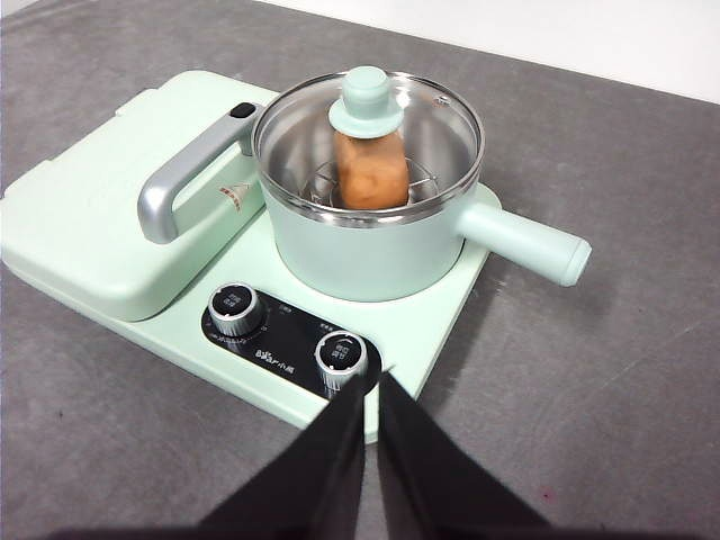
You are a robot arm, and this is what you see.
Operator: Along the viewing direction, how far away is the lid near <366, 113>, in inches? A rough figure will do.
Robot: Maybe 12 in.
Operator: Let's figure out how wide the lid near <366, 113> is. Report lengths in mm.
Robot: Probably around 40 mm.
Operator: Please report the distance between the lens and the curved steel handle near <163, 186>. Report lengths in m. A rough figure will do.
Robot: I'd say 0.35 m.
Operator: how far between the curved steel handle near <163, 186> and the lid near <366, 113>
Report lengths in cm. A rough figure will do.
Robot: roughly 15 cm
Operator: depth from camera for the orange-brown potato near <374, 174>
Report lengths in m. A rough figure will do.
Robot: It's roughly 0.34 m from the lens.
